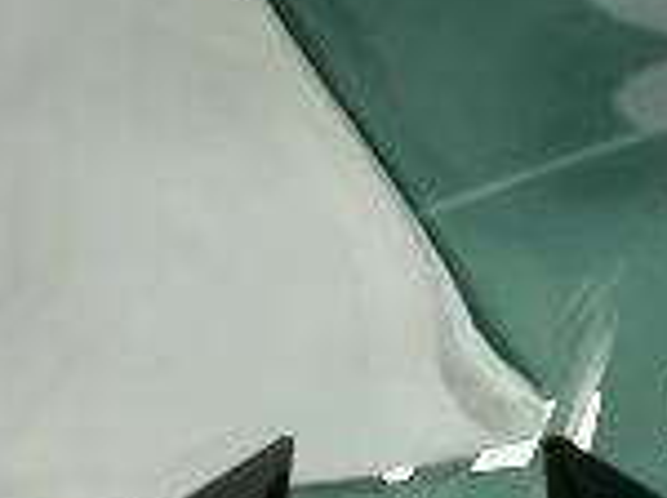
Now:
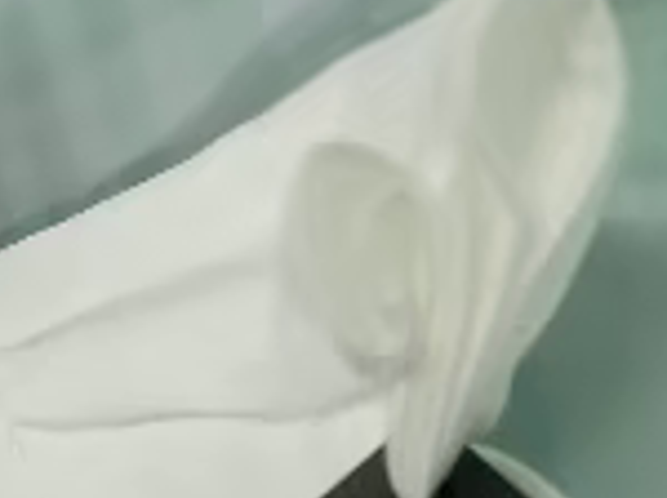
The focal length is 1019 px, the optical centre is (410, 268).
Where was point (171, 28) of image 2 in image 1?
out of view
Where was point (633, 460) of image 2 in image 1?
out of view
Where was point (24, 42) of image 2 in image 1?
out of view
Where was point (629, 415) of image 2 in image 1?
out of view
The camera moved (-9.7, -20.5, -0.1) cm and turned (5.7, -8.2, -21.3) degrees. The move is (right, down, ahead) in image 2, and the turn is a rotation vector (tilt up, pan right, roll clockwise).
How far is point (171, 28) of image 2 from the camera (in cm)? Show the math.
In image 1: out of view, so can't triangulate
Estimated depth ≈ 34.2 cm
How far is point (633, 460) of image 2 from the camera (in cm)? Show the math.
In image 1: out of view, so can't triangulate
Estimated depth ≈ 24.8 cm
